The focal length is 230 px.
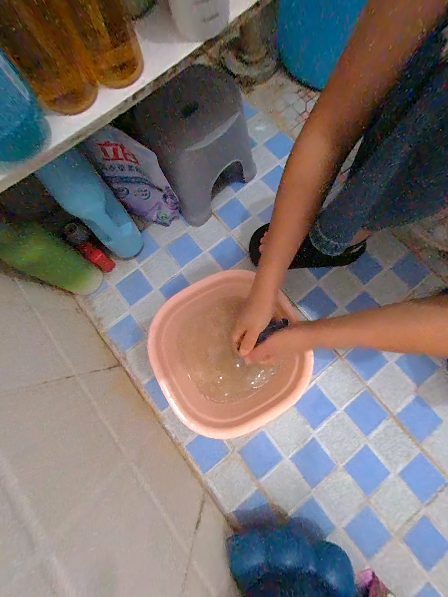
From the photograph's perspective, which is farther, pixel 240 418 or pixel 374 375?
pixel 374 375

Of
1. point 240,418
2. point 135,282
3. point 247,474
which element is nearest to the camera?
point 240,418

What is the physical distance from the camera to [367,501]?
45.7 centimetres

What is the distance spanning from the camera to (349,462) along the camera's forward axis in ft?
1.557

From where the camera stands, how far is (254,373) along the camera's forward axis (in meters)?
0.506

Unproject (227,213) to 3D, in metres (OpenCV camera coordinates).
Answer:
(0.008, -0.216, 0.593)

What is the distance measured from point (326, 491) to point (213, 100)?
73.3 centimetres

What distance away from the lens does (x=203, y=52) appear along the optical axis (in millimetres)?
287

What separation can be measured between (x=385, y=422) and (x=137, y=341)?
55.8cm

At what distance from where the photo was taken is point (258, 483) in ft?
1.553

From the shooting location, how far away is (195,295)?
46.7 cm

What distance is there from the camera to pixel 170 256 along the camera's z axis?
1.879ft

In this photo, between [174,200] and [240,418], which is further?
[174,200]

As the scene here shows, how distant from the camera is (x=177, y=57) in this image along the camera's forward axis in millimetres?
266

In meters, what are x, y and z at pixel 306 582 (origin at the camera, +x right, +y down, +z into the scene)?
(0.122, 0.419, 0.347)

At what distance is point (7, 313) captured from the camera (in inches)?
17.10

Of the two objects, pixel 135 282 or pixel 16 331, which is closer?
pixel 16 331

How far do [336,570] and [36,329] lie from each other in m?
0.668

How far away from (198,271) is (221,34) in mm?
385

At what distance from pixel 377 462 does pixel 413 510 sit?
101 millimetres

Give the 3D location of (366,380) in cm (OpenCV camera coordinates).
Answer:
(30.7, 17.6, 50.7)

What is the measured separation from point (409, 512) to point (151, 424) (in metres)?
0.533

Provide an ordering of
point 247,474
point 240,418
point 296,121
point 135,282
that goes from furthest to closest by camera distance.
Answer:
point 296,121 > point 135,282 > point 247,474 > point 240,418
